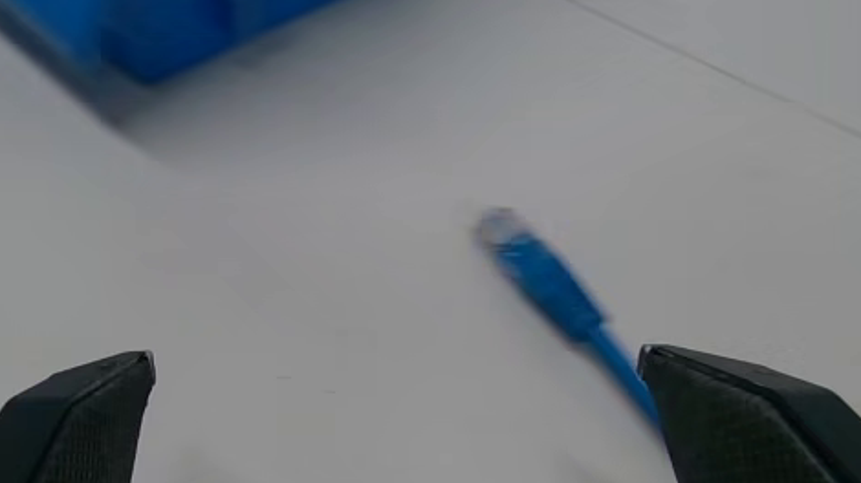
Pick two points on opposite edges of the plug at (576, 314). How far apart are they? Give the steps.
True size: about 1.1 cm
Endpoints: (558, 332), (593, 300)
Apparent size = sqrt((593 - 558)^2 + (332 - 300)^2) = 47 px
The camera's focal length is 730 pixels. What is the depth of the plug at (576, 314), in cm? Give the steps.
Depth = focal length * true size / apparent size = 730 * 1.1 / 47 = 17.1 cm
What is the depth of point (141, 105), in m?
0.220
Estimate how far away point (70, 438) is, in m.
0.073
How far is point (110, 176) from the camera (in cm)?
20.1
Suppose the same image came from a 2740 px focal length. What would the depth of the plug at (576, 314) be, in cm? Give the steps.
Depth = focal length * true size / apparent size = 2740 * 1.1 / 47 = 64.1 cm
